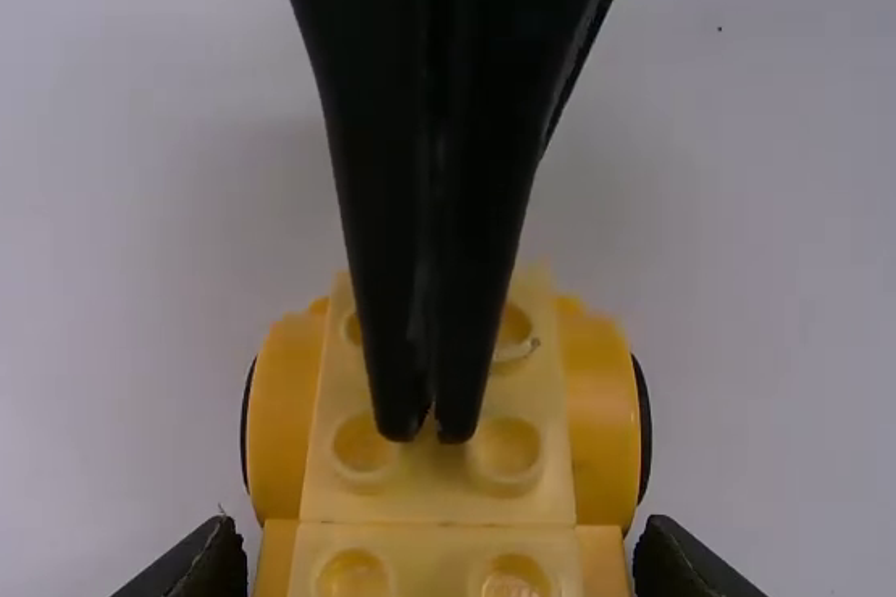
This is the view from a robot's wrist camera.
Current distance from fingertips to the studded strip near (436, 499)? I estimate 3.2 cm.
